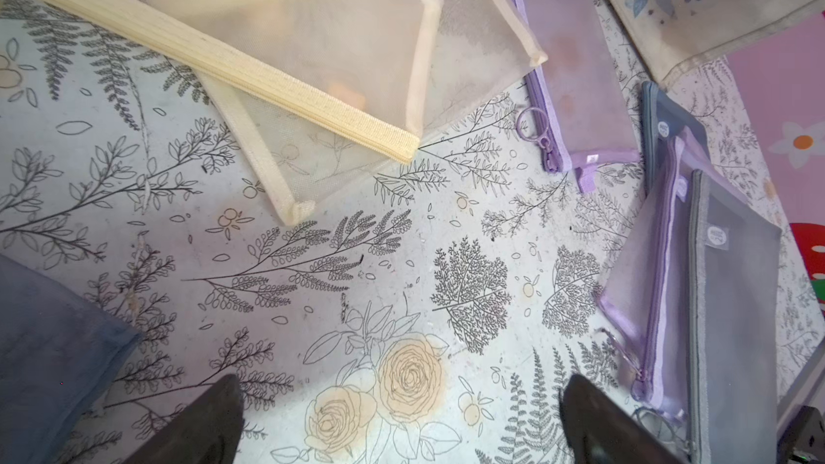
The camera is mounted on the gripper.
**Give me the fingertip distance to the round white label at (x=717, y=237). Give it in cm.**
34.3

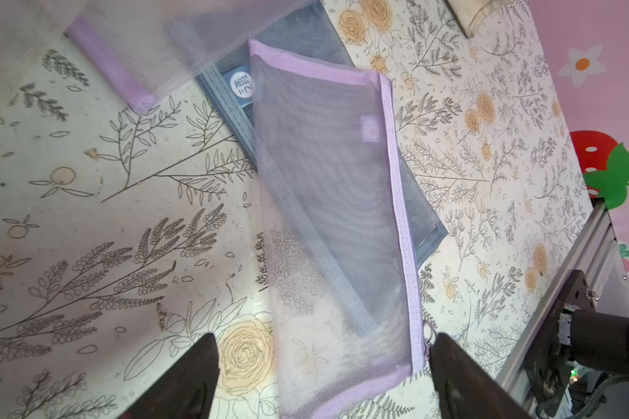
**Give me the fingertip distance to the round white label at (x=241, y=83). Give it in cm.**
15.1

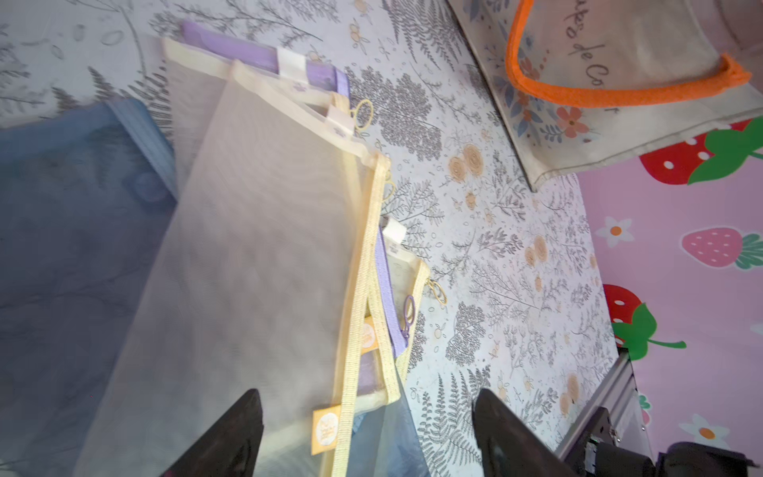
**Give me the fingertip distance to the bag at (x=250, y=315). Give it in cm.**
10.3

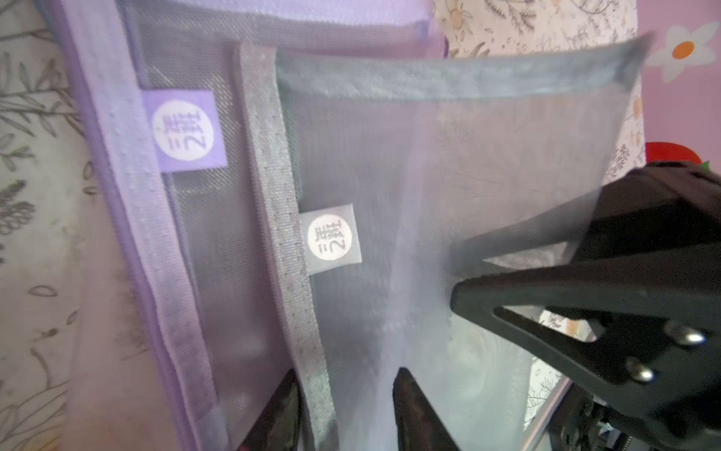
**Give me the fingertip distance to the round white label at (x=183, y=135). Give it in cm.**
9.6

